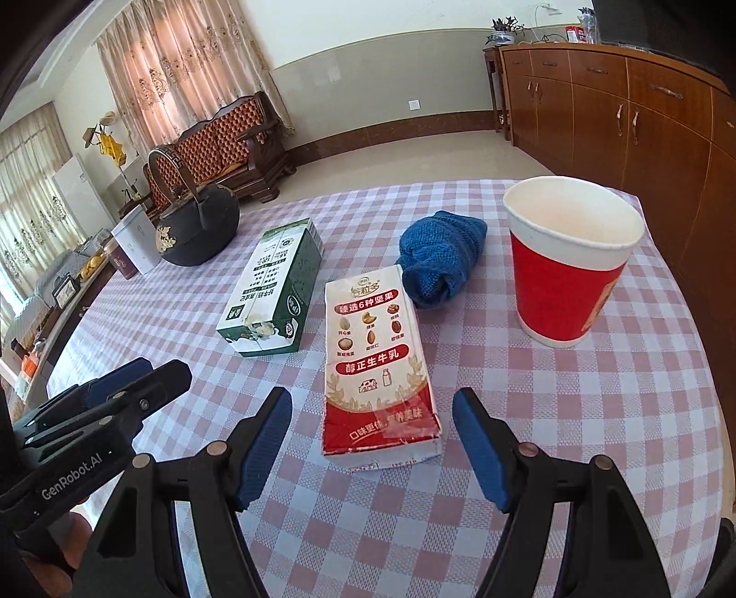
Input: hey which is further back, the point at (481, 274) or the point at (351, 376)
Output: The point at (481, 274).
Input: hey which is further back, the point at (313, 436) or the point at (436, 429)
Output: The point at (313, 436).
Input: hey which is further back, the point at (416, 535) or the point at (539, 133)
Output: The point at (539, 133).
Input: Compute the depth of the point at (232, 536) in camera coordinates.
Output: 0.042 m.
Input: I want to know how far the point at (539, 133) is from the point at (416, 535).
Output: 1.796 m.
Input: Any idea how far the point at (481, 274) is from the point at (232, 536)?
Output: 0.204 m.
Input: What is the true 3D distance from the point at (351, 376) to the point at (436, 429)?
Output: 0.050 m.
